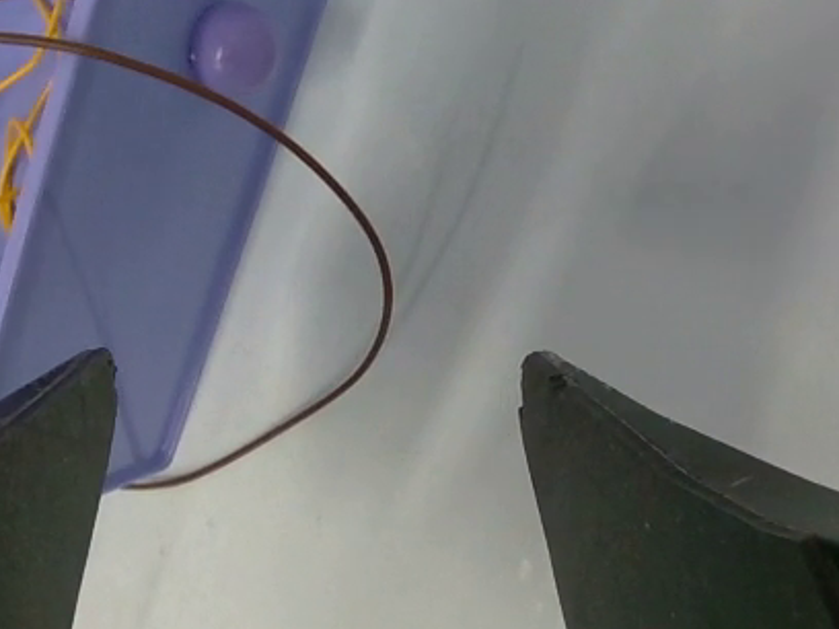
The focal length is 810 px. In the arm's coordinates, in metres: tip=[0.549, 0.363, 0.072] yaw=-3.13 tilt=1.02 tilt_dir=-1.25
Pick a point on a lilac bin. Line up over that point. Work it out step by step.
Lilac bin: pixel (149, 186)
Spot straight below the gripper: (408, 355)
Error right in the picture ≈ -0.040 m
Error up in the picture ≈ 0.037 m
Picture right, in the arm's axes = (cos(yaw), sin(yaw)) = (cos(-3.13), sin(-3.13)) = (-1.000, -0.012)
Picture up, in the arm's axes = (-sin(yaw), cos(yaw)) = (0.012, -1.000)
Move = error right × picture right + error up × picture up = -0.040 × (-1.000, -0.012) + 0.037 × (0.012, -1.000) = (0.040, -0.037) m
Goal = tip + move = (0.549, 0.363) + (0.040, -0.037) = (0.589, 0.326) m
Length of the move = √(0.040² + (-0.037)²) = 0.054 m
Lined up already (within 0.02 m)? 0.054 ≥ 0.02, so no
